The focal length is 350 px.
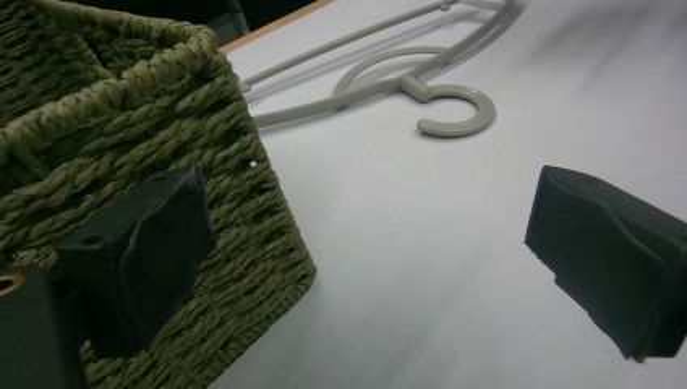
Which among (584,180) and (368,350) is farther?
(368,350)

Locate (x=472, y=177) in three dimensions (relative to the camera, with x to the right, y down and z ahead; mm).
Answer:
(77, -10, 206)

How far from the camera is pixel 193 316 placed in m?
0.13

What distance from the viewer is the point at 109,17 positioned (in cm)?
14.9

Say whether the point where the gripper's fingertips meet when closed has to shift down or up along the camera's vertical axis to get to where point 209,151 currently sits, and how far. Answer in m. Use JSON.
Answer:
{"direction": "up", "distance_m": 0.020}

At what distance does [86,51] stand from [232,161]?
224 mm

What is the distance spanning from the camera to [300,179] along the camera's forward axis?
0.23 metres

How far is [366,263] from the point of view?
0.575 ft

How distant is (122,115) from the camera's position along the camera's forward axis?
87mm

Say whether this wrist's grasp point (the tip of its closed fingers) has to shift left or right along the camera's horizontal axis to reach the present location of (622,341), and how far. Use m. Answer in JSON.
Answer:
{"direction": "right", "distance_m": 0.043}

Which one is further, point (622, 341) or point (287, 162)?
point (287, 162)

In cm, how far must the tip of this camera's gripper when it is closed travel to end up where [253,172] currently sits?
4.5

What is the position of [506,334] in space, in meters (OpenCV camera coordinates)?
(0.065, 0.056, 0.138)

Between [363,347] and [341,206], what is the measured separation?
85mm

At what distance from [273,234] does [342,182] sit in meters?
0.09

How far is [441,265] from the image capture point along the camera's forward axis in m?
0.17

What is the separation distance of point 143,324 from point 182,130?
0.180 ft

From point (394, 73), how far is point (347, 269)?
21.6 centimetres

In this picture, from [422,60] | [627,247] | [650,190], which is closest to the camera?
[627,247]

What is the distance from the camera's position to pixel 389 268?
0.560ft

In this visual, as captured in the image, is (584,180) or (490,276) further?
(490,276)

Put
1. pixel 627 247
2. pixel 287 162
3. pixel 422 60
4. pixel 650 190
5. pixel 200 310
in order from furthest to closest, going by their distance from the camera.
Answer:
pixel 422 60 → pixel 287 162 → pixel 650 190 → pixel 200 310 → pixel 627 247

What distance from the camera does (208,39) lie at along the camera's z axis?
0.310ft

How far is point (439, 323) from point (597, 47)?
0.955 feet

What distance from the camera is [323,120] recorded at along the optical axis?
283 mm

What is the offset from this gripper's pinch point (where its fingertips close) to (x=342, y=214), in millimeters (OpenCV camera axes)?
(-10, 5, 91)

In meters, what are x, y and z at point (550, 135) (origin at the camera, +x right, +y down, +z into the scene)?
(0.132, -0.037, 0.221)
